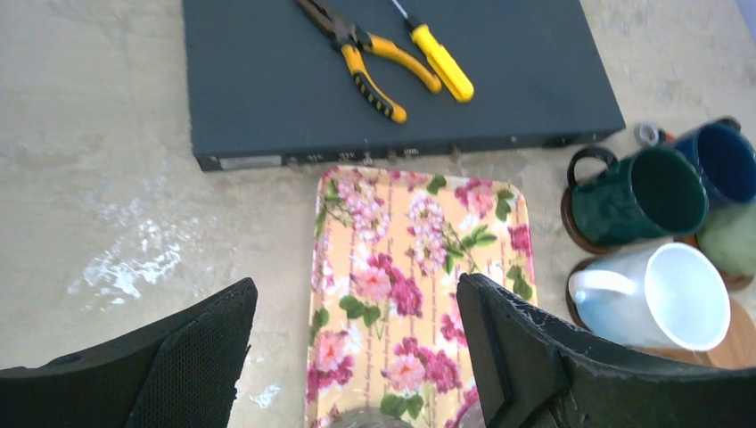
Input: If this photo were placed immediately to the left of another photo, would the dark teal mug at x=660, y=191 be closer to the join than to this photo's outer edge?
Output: Yes.
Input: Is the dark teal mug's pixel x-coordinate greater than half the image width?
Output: Yes.
